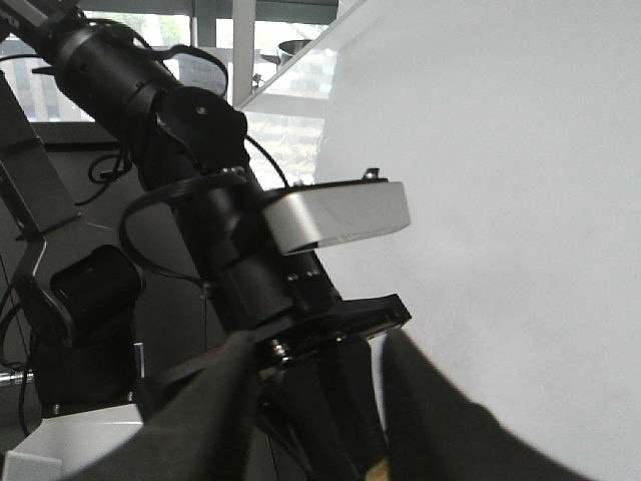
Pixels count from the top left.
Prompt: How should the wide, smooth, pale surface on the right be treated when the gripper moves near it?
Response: Approach it slowly and touch it lightly so it doesn't get scratched.

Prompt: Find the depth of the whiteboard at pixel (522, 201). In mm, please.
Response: Looks like 427 millimetres.

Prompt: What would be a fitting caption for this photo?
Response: Black robot arm beside a white surface

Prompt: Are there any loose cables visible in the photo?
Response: Yes, several black ones.

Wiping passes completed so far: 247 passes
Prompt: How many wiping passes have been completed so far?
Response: 247 passes have been completed so far.

